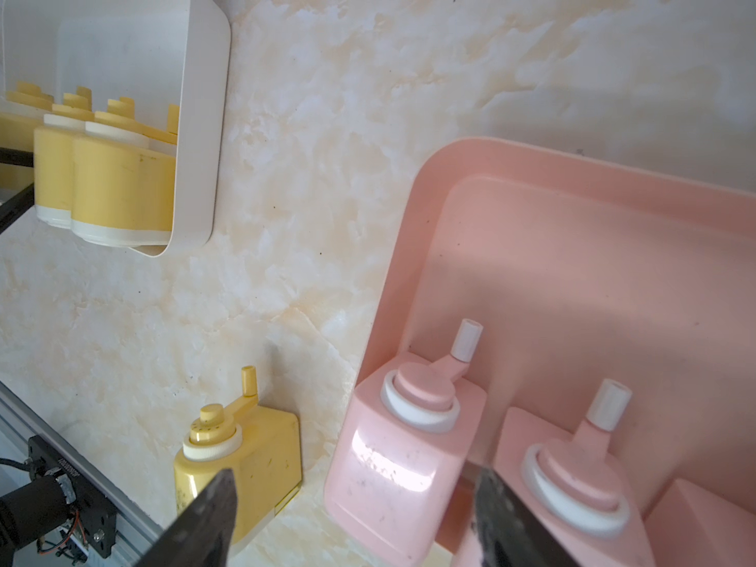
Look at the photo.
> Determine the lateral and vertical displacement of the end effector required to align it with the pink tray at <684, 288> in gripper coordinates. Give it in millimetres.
right: 146 millimetres; up: 22 millimetres
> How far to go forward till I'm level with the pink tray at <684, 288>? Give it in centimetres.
7.8 centimetres
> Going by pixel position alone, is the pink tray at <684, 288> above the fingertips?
yes
